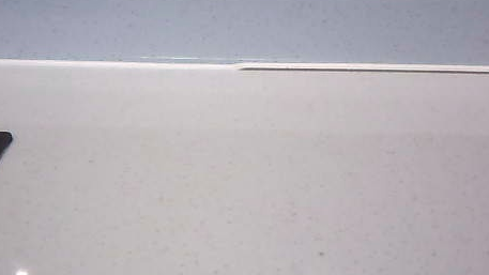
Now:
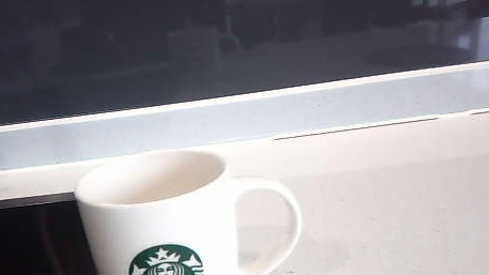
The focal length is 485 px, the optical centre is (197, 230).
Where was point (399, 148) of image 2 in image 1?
[442, 131]
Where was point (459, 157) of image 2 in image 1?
out of view
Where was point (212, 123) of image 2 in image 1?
[142, 26]
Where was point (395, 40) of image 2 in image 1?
out of view
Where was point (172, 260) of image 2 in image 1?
out of view
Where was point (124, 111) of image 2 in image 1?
out of view
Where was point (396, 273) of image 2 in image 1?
out of view
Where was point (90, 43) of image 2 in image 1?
out of view
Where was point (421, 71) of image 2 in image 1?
out of view
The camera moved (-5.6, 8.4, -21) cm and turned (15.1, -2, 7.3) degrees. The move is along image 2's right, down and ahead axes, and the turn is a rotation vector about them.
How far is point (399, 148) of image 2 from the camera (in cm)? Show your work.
In image 1: (442, 131)
Lens distortion: small
Without the rotation = (442, 131) rotated by (-15.1, 2, -7.3) degrees = (450, 228)
Parallax in y = 228 - 148 = 80 px
Pixels from centre = 228 - 230 = -2 px
Depth = (focal length * move down - pixels from centre * move ahead) / parallax = (485 * 8.4 - (-2) * (-21)) / 80 = (4074 - 42) / 80 = 4032 / 80 = 50.4 cm
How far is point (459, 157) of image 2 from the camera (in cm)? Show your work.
In image 1: out of view, so can't triangulate
Estimated depth ~ 45.7 cm
